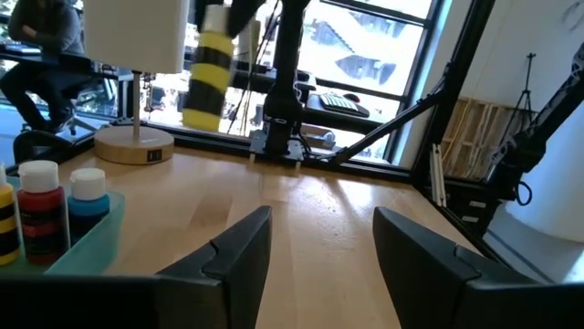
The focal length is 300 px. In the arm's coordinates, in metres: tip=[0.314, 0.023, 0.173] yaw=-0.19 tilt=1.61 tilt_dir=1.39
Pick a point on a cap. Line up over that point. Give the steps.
Cap: pixel (37, 172)
Where the gripper would land: below the picture
Error right in the picture ≈ -0.229 m
Error up in the picture ≈ 0.147 m
Picture right, in the arm's axes = (cos(yaw), sin(yaw)) = (cos(-0.19), sin(-0.19)) = (0.982, -0.189)
Picture up, in the arm's axes = (-sin(yaw), cos(yaw)) = (0.189, 0.982)
Move = error right · picture right + error up · picture up = -0.229 · (0.982, -0.189) + 0.147 · (0.189, 0.982) = (-0.197, 0.188) m
Goal = tip + move = (0.314, 0.023) + (-0.197, 0.188) = (0.117, 0.211) m
Length of the move = √((-0.197)² + 0.188²) = 0.272 m
Already lined up (within 0.02 m)? 0.272 ≥ 0.02, so no
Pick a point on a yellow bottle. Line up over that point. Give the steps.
Yellow bottle: pixel (9, 228)
Where the gripper would land: below the picture
Error right in the picture ≈ -0.251 m
Error up in the picture ≈ 0.140 m
Picture right, in the arm's axes = (cos(yaw), sin(yaw)) = (cos(-0.19), sin(-0.19)) = (0.982, -0.189)
Picture up, in the arm's axes = (-sin(yaw), cos(yaw)) = (0.189, 0.982)
Move = error right · picture right + error up · picture up = -0.251 · (0.982, -0.189) + 0.140 · (0.189, 0.982) = (-0.220, 0.185) m
Goal = tip + move = (0.314, 0.023) + (-0.220, 0.185) = (0.094, 0.208) m
Length of the move = √((-0.220)² + 0.185²) = 0.287 m
Already lined up (within 0.02 m)? 0.287 ≥ 0.02, so no
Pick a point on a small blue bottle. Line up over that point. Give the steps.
Small blue bottle: pixel (88, 200)
Where the gripper would land: below the picture
Error right in the picture ≈ -0.187 m
Error up in the picture ≈ 0.149 m
Picture right, in the arm's axes = (cos(yaw), sin(yaw)) = (cos(-0.19), sin(-0.19)) = (0.982, -0.189)
Picture up, in the arm's axes = (-sin(yaw), cos(yaw)) = (0.189, 0.982)
Move = error right · picture right + error up · picture up = -0.187 · (0.982, -0.189) + 0.149 · (0.189, 0.982) = (-0.155, 0.182) m
Goal = tip + move = (0.314, 0.023) + (-0.155, 0.182) = (0.159, 0.205) m
Length of the move = √((-0.155)² + 0.182²) = 0.239 m
Already lined up (within 0.02 m)? 0.239 ≥ 0.02, so no
